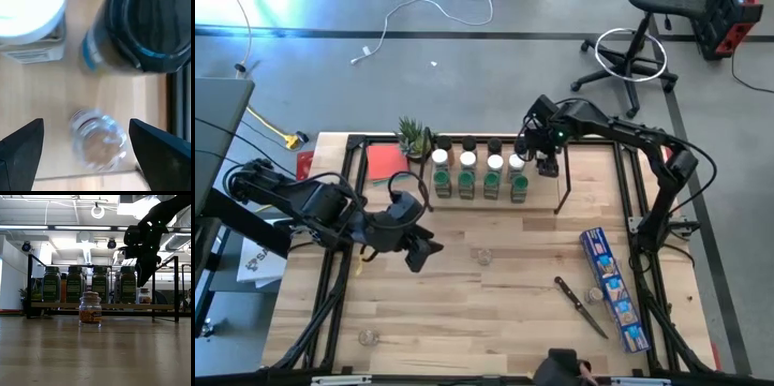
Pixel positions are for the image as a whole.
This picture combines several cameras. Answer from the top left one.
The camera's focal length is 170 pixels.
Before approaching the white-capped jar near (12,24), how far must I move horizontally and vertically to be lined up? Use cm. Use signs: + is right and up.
[-3, 6]

